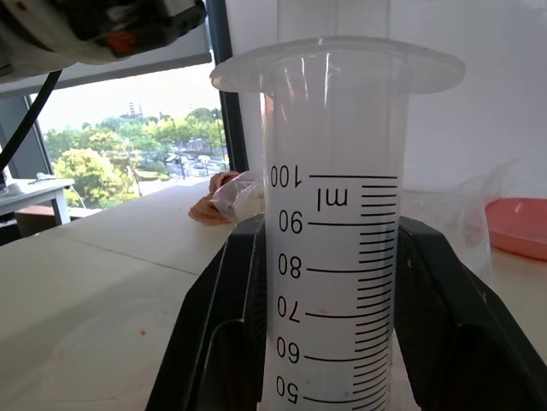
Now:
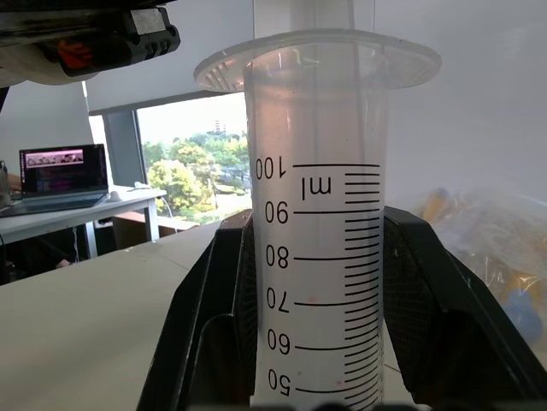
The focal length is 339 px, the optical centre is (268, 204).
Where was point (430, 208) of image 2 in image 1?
hidden
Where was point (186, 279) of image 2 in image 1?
on the gripper
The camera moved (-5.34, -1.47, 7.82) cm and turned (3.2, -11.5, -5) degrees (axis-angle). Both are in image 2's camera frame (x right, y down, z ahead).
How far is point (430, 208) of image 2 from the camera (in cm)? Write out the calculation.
In image 1: hidden, so can't triangulate
Depth ≈ 44.8 cm
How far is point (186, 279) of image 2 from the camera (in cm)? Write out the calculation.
In image 1: it moves with the camera, so can't triangulate
Depth ≈ 6.6 cm
